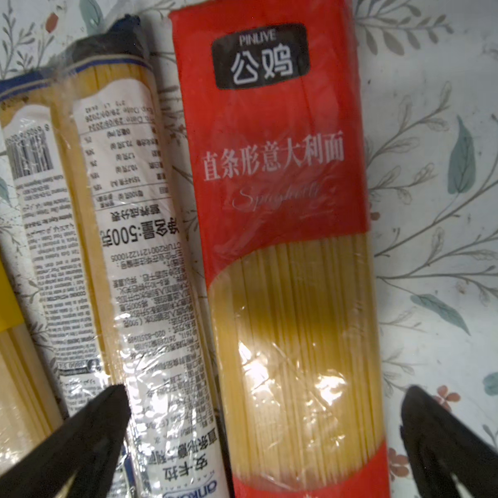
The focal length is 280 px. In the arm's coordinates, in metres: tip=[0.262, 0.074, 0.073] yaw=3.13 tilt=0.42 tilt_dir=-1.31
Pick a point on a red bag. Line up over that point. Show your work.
Red bag: at (286, 193)
Where the gripper would land: (271, 350)
Gap right in the image: about 0.007 m
Gap up in the image: about 0.069 m
Image right, in the arm's axes = (cos(yaw), sin(yaw)) = (cos(3.13), sin(3.13)) = (-1.000, 0.012)
Image up, in the arm's axes = (-sin(yaw), cos(yaw)) = (-0.012, -1.000)
Move = gap right * image right + gap up * image up = 0.007 * (-1.000, 0.012) + 0.069 * (-0.012, -1.000) = (-0.008, -0.069) m
Goal = tip + move = (0.262, 0.074) + (-0.008, -0.069) = (0.254, 0.005) m
Distance to move = sqrt((-0.008)^2 + (-0.069)^2) = 0.069 m
Already lined up (within 0.02 m)? 0.069 >= 0.02, so no
